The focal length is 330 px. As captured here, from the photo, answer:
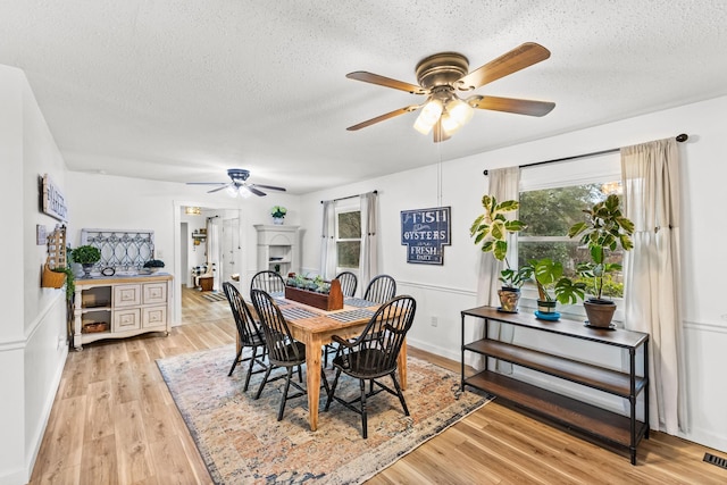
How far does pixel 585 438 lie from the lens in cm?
241

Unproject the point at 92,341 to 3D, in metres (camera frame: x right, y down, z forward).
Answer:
(-3.56, 1.30, 4.37)

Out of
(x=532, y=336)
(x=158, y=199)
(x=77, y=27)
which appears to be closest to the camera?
(x=77, y=27)

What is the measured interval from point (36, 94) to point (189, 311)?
4986 millimetres

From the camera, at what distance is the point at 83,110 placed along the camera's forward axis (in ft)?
8.17

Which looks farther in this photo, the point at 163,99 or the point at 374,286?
the point at 374,286

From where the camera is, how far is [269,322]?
273cm

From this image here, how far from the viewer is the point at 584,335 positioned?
2420mm

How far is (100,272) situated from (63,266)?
5.47 feet

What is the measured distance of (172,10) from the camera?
142 cm

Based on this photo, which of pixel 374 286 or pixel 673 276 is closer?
pixel 673 276

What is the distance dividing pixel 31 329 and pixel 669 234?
4.39 m

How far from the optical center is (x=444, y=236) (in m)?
4.01

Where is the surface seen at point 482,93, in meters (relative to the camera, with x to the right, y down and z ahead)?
(0.81, -1.02, 2.28)

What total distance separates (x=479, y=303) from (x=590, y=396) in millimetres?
1183

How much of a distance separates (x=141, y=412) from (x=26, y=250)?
154 cm

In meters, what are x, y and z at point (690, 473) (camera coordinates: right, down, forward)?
(2.02, 1.43, 2.06)

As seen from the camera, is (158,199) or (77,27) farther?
(158,199)

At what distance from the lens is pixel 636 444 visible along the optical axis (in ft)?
7.13

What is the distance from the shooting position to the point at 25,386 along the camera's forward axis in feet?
6.53

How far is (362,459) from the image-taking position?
2.16 metres

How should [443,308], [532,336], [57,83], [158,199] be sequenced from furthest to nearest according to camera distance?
[158,199], [443,308], [532,336], [57,83]

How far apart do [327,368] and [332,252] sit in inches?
95.7
